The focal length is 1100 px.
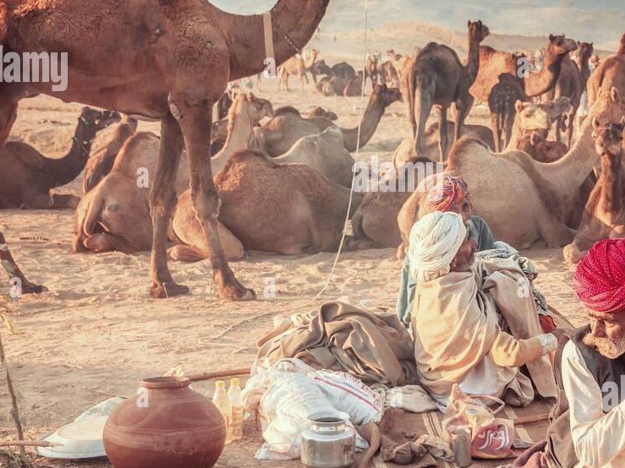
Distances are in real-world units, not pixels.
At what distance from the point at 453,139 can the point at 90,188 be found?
24.9 ft

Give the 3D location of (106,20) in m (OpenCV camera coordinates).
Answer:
(-1.64, -1.71, 8.95)

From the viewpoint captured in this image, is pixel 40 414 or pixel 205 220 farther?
pixel 205 220

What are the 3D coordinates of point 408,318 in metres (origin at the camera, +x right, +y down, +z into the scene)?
(0.56, 0.50, 6.45)

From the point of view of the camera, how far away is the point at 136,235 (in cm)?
1107

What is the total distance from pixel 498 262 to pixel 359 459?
1.45 meters

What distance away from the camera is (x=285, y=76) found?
40.2m

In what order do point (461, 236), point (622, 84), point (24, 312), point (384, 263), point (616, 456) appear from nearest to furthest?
point (616, 456)
point (461, 236)
point (24, 312)
point (384, 263)
point (622, 84)

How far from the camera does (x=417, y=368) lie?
242 inches

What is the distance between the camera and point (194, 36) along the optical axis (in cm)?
907

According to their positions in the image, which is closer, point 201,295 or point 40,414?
point 40,414

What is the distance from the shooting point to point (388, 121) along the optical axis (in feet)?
86.2

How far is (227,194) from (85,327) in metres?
2.93

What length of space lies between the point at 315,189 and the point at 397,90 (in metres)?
7.01

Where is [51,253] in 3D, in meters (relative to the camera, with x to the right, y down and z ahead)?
(-2.58, 0.20, 11.15)

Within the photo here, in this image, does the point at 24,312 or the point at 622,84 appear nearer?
the point at 24,312

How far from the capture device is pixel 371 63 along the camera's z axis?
1664 inches

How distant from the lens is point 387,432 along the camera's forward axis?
565 cm

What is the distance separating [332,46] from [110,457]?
62.3 meters

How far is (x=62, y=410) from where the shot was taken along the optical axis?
620 centimetres

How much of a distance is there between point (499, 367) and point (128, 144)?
6.35m

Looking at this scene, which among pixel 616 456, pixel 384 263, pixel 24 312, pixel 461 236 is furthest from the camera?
pixel 384 263

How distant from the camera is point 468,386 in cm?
584
